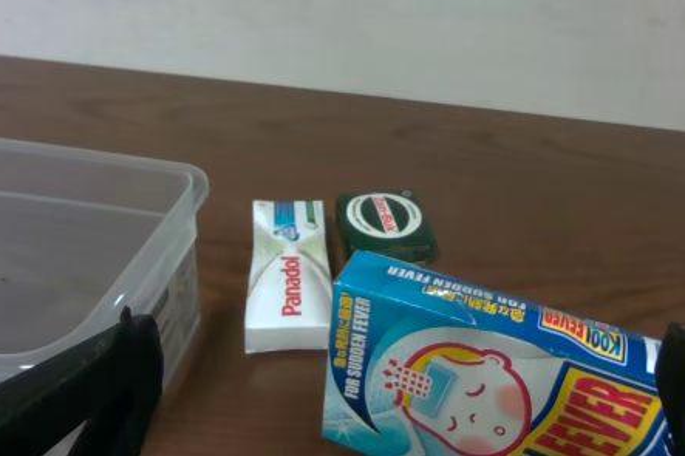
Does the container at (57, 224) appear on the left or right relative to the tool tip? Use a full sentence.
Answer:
To reach the container at (57, 224), the hand has to go left.
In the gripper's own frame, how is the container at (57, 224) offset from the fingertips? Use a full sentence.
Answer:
In the end effector's own frame, reaching the container at (57, 224) takes a move of 20.6 centimeters left, 7.4 centimeters down and 17.9 centimeters forward.
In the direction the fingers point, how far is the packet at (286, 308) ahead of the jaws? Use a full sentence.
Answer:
Ignoring sideways offset, the packet at (286, 308) is ahead of the fingertips along the gripper's pointing direction by 15.3 centimeters.
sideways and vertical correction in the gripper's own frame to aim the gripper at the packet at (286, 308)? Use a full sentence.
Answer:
To line the gripper up with the packet at (286, 308) in its own frame, it should move 6.9 centimeters left and 11.3 centimeters down.
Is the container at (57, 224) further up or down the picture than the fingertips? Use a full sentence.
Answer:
The container at (57, 224) is further up in the picture.
